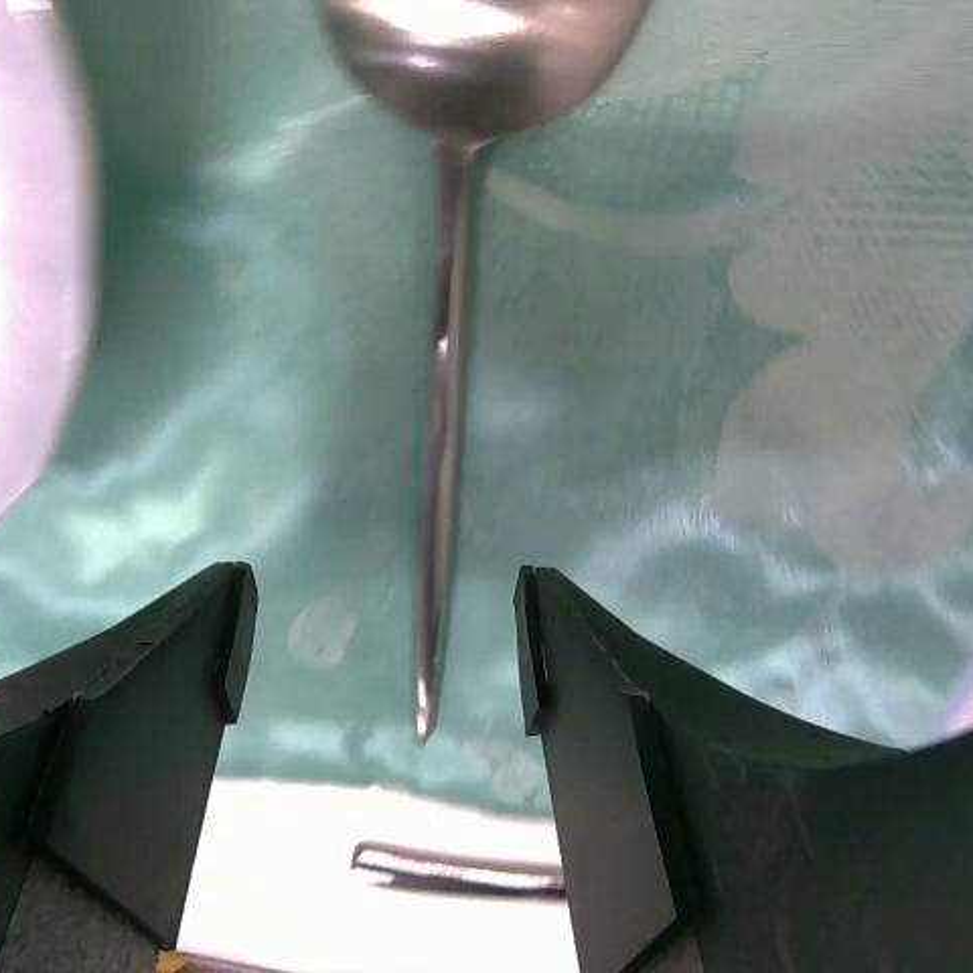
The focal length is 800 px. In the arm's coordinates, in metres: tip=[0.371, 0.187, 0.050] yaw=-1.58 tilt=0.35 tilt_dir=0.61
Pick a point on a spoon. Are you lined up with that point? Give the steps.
Spoon: pixel (473, 71)
Where the gripper would land: (414, 499)
Gap right in the image ≈ 0.011 m
Gap up in the image ≈ 0.084 m
Image right, in the arm's axes = (cos(yaw), sin(yaw)) = (cos(-1.58), sin(-1.58)) = (-0.009, -1.000)
Image up, in the arm's axes = (-sin(yaw), cos(yaw)) = (1.000, -0.009)
Move = gap right · image right + gap up · image up = 0.011 · (-0.009, -1.000) + 0.084 · (1.000, -0.009) = (0.084, -0.012) m
Target = tip + move = (0.371, 0.187) + (0.084, -0.012) = (0.455, 0.175) m
Length of the move = √(0.084² + (-0.012)²) = 0.085 m
Lined up (within 0.02 m)? 0.085 ≥ 0.02, so no
